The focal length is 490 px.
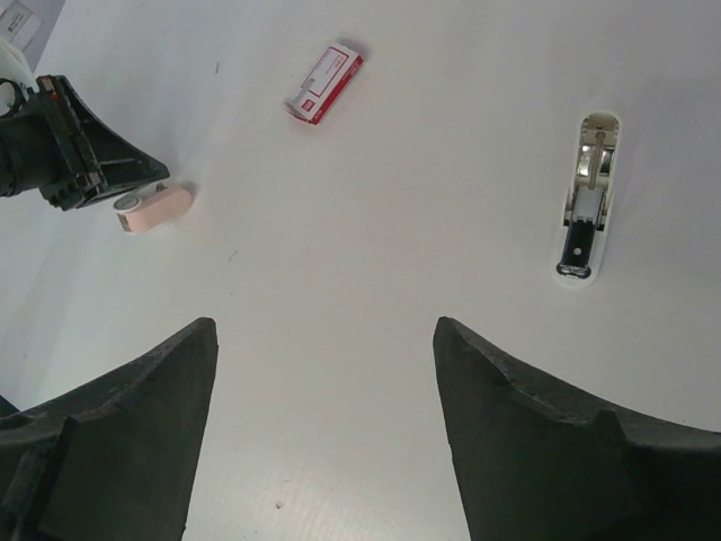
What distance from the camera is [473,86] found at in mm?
368

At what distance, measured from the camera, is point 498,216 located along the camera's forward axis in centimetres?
33.8

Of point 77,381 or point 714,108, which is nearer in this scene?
point 714,108

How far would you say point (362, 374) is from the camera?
350mm

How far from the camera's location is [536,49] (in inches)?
13.99

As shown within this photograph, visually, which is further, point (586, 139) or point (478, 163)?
point (478, 163)

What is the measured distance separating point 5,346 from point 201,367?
1.773 ft

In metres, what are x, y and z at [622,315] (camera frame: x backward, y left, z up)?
(-0.295, -0.154, -0.026)

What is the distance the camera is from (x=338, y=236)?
38.4 cm

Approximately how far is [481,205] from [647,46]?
145mm

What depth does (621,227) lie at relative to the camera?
307 millimetres

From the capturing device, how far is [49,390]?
47.7 cm

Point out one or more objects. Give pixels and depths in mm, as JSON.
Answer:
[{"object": "white mini stapler", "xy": [587, 197], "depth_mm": 299}]

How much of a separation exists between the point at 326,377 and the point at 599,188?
0.725ft

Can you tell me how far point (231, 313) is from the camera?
0.41 m

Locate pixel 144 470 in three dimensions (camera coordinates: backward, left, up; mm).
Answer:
(-87, 40, -37)

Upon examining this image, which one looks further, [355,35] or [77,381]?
[77,381]

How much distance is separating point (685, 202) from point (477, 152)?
13.1 cm
